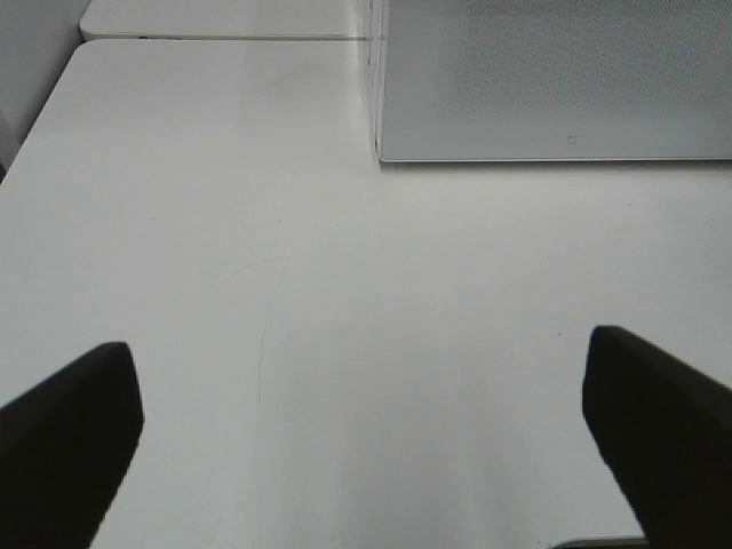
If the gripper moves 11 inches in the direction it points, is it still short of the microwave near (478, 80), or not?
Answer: yes
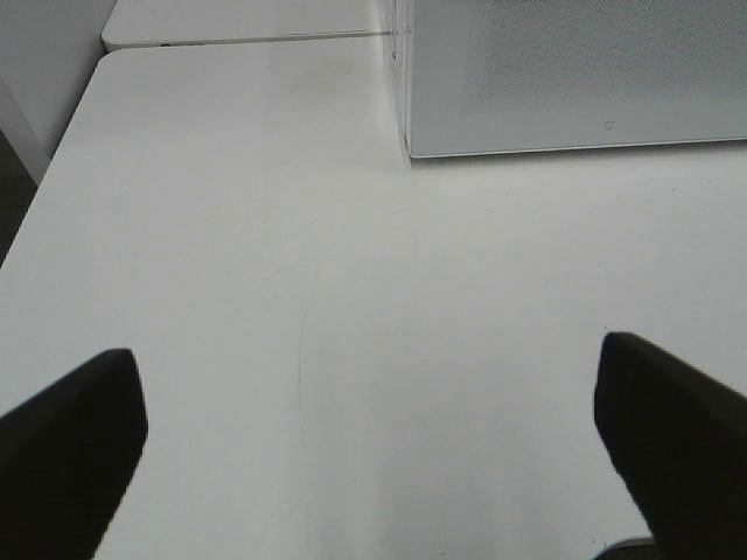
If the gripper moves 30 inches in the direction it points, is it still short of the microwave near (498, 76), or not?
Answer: no
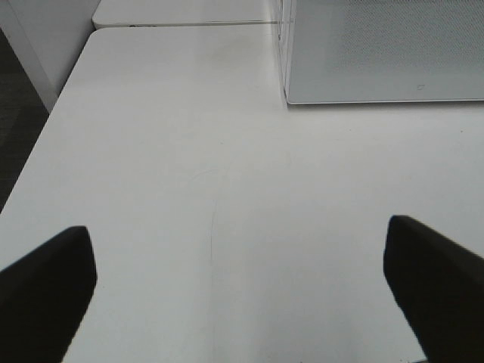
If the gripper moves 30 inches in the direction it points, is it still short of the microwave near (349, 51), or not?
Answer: no
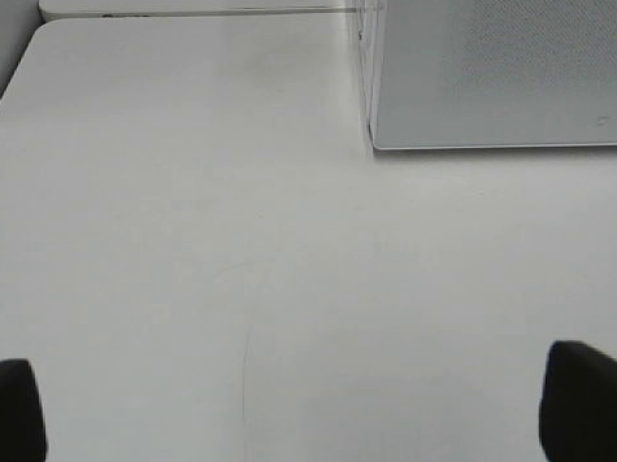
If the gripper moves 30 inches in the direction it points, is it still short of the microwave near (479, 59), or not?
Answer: no
